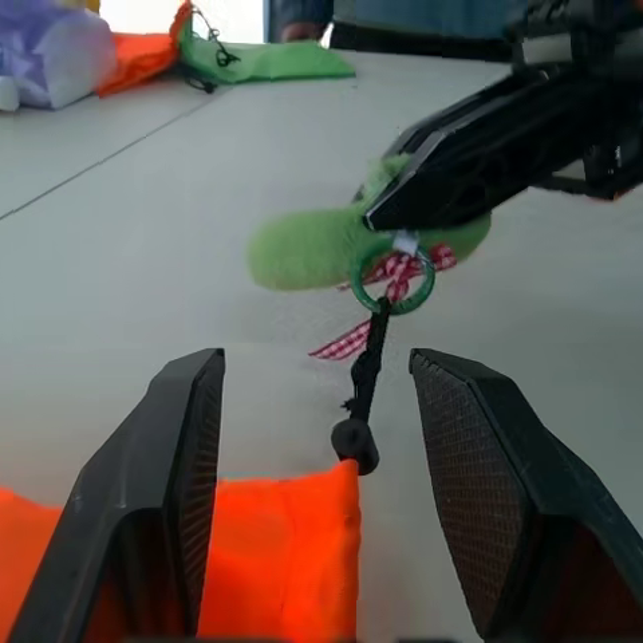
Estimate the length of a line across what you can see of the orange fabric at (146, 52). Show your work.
True size ≈ 4.6 cm
Edge pixels: (137, 33), (156, 74)
Size in the image = √((156 - 137)² + (74 - 33)²) = 45 px
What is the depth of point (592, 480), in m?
0.064
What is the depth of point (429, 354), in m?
0.105
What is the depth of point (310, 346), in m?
0.196
